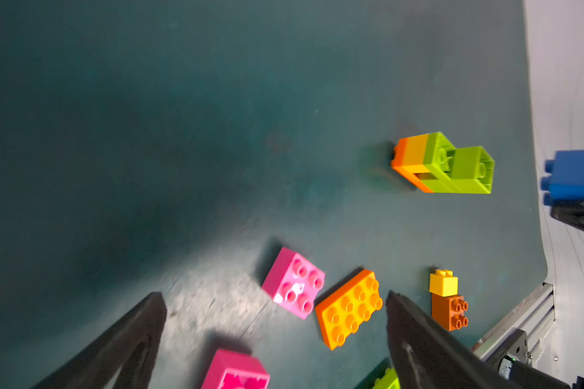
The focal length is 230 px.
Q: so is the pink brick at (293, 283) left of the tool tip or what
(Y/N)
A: N.
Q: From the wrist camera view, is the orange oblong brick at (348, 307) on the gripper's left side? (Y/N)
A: N.
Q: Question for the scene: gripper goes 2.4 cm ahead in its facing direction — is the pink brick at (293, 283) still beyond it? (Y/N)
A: Y.
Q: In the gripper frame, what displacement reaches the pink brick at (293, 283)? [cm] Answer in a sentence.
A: The TCP reaches the pink brick at (293, 283) after a tool-frame translation of 1.0 cm to the right, 3.8 cm down and 4.4 cm forward.
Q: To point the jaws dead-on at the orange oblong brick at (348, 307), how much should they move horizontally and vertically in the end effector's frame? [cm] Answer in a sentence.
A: The in-plane displacement from the gripper axis to the orange oblong brick at (348, 307) amounts to 5.6 cm to the right and 8.1 cm down.
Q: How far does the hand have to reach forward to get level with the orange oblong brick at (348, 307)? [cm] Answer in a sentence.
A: For the fingertips to be even with the orange oblong brick at (348, 307), the arm must advance 5.8 cm.
